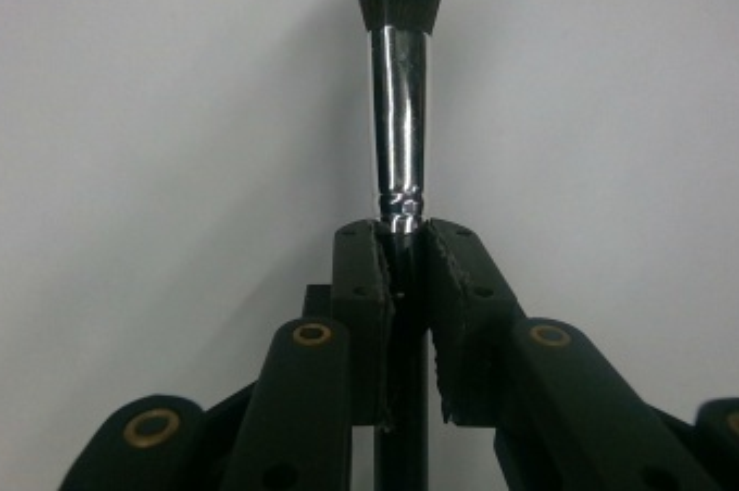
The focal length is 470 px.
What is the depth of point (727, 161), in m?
0.12
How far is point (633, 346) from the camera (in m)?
0.12
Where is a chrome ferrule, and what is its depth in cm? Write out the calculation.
Location: (396, 44)
Edge pixels: (399, 29), (399, 233)
Span in pixels = 233 - 29 = 204 px
Actual span ≈ 3.8 cm
Depth = focal length × actual span / span in pixels = 470 × 3.8 / 204 = 8.8 cm
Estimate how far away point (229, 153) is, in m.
0.14
